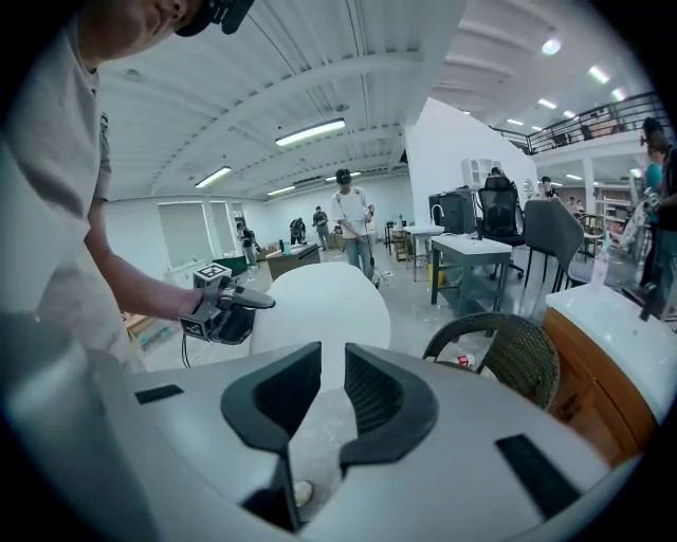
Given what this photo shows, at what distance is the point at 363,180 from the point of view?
5.337m

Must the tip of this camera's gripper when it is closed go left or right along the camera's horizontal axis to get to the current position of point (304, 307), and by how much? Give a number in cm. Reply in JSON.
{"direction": "left", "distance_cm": 5.5}

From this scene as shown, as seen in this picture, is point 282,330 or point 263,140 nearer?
point 282,330

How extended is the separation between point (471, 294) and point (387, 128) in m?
3.592

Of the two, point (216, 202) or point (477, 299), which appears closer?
point (477, 299)

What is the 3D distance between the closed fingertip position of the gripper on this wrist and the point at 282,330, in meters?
0.184

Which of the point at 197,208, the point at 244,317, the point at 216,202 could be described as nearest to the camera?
the point at 244,317

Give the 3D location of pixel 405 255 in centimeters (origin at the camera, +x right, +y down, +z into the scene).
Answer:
(161.6, -28.0, 355.2)

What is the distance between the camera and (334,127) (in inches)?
82.85

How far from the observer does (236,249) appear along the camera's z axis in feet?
18.770

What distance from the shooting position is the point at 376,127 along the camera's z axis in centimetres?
272.0

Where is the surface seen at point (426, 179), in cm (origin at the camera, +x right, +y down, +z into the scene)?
(176.8, -172.4, 265.7)

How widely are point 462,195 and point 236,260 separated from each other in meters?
6.071

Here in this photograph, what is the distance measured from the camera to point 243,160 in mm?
3156

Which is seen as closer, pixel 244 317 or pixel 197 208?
pixel 244 317

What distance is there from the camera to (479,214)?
2.088 meters

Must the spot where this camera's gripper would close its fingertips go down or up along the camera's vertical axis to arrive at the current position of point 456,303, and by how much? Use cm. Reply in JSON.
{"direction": "down", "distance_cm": 28.3}

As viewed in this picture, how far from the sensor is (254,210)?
561.6 centimetres

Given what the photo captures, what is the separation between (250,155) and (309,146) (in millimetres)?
1405

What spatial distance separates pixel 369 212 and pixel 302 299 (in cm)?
184.3

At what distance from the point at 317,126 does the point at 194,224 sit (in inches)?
188.19

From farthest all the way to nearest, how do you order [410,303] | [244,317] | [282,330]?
[410,303] → [244,317] → [282,330]

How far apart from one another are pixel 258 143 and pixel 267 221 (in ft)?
11.015

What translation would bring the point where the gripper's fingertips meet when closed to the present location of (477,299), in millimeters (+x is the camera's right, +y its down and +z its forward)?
(1065, 182, 854)

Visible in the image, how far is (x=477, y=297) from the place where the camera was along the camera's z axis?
96.0cm

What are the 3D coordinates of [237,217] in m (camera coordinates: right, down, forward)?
(-3.859, -1.959, 5.542)

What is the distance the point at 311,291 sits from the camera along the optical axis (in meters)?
0.339
